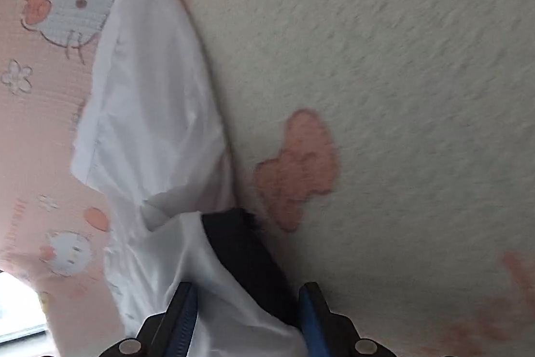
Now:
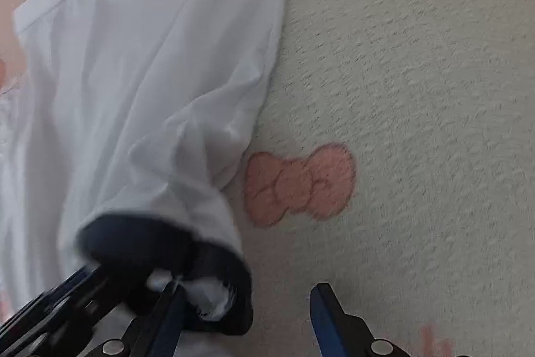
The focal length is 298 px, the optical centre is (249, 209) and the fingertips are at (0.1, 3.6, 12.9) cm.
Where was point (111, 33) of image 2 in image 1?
[138, 144]
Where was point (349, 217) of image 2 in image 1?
[347, 175]
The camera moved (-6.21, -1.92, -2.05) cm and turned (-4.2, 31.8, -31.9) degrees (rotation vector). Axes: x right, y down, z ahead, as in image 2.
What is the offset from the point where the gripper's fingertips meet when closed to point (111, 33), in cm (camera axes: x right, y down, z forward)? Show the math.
Match in image 1: (138, 144)
Lens distortion: too large to triangulate
Estimated depth ≈ 20.5 cm
Right of the camera ≈ -12.0 cm
Down from the camera ≈ -15.3 cm
From the fingertips = (right, down, depth) − fingertips = (-12.0, -15.3, 20.5) − (0.1, 3.6, 12.9) = (-12.1, -18.9, 7.6) cm
If I closed now, would that point be between the fingertips? no
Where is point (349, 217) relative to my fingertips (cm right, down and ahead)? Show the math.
Match in image 1: (347, 175)
Lens distortion: small
Without the rotation = (347, 175) rotated by (4.2, -31.8, 31.9) degrees = (195, 165)
Disparity in x = 195 − 349 = -154 px
Pixels from centre = 195 − 249 = -54 px
Depth = (focal length × move right − pixels from centre × move ahead) / disparity = (298 × (-6.21) − (-54) × (-2.05)) / (-154) = (-1850.58 − 110.7) / (-154) = -1961.28 / (-154) = 12.7 cm
Right of the camera ≈ 4.4 cm
Down from the camera ≈ 0.4 cm
From the fingertips = (right, down, depth) − fingertips = (4.4, 0.4, 12.7) − (0.1, 3.6, 12.9) = (4.3, -3.2, -0.2) cm
If I closed now, would that point be between the fingertips? no
